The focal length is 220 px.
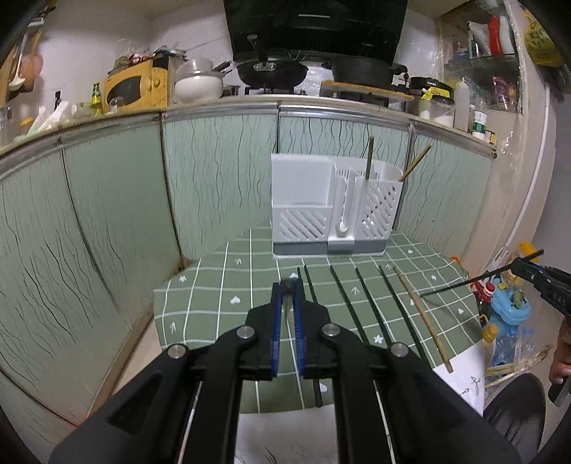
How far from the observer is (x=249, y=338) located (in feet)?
0.228

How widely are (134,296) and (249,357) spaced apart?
2.594ft

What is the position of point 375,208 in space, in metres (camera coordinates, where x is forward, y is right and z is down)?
(0.378, 0.167, -0.052)

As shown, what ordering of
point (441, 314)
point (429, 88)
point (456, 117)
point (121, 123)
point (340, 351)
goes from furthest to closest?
point (429, 88) > point (456, 117) > point (121, 123) > point (441, 314) > point (340, 351)

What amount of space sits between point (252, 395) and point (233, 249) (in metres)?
0.295

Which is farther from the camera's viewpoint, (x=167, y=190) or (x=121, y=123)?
(x=167, y=190)

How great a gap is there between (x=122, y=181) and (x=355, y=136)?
2.501ft

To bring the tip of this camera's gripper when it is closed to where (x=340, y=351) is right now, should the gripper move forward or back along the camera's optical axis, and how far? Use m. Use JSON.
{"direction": "back", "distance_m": 0.067}

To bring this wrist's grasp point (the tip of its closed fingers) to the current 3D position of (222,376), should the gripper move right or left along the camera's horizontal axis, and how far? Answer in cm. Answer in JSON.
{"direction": "left", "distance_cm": 1.7}

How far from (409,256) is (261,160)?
54.4 centimetres

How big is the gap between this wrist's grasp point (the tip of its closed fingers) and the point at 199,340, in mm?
195

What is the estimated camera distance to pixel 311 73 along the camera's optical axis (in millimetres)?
981

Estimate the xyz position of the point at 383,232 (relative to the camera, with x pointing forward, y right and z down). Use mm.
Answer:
(406, 195, -9)

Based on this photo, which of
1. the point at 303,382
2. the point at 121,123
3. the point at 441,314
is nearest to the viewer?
the point at 303,382

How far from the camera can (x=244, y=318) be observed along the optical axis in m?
0.293

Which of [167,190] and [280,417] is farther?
[167,190]

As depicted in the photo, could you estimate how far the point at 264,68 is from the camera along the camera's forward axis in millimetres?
680

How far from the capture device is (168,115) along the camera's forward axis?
64.2 centimetres

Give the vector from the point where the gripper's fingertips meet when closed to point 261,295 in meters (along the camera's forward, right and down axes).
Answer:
(0.204, -0.037, 0.058)

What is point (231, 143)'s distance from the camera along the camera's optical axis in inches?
27.10

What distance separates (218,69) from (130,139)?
38.7cm

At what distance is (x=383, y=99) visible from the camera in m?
0.801

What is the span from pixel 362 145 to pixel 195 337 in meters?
0.694

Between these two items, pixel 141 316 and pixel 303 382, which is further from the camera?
pixel 141 316

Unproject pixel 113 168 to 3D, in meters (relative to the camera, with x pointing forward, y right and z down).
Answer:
(0.483, -0.511, -0.202)

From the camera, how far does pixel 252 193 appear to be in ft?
2.547

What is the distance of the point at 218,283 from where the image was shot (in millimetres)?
347
